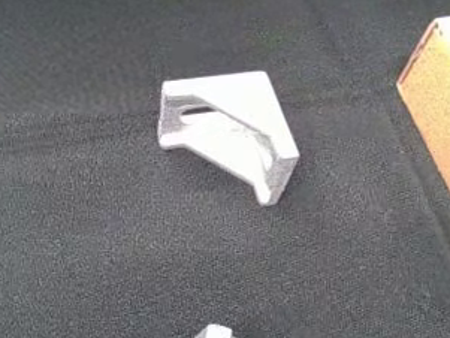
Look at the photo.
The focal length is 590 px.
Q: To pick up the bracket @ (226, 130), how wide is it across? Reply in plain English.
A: Side to side, the width of the bracket @ (226, 130) is about 5.4 cm.
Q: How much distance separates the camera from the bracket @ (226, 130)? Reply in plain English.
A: From the viewpoint of this photo, the bracket @ (226, 130) is 23.1 cm away.
